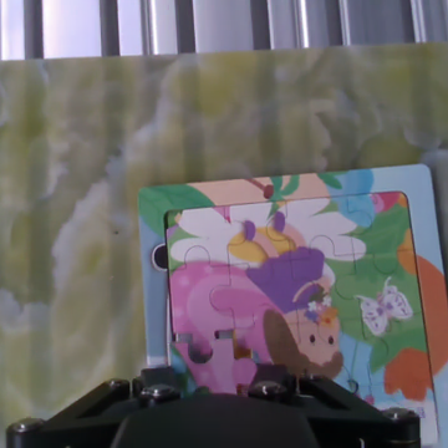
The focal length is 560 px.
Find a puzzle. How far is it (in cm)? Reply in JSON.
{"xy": [301, 293], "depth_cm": 27.2}
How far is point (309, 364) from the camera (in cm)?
26.8
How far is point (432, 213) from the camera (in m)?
0.278
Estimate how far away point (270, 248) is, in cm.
27.5
